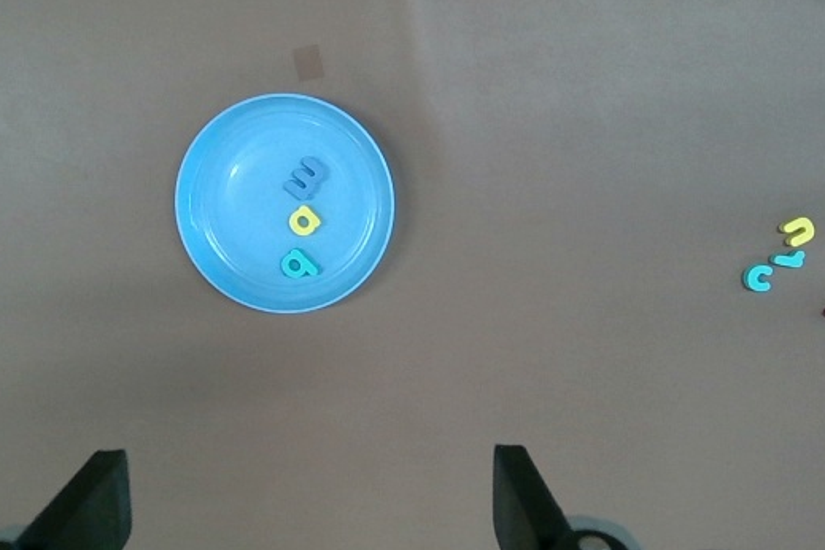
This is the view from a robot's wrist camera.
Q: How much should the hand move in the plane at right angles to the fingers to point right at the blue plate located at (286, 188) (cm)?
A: left by 5.2 and up by 6.1
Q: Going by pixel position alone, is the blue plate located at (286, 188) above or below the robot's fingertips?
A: above
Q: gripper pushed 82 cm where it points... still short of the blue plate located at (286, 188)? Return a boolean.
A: false
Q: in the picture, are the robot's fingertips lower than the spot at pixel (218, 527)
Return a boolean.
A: false
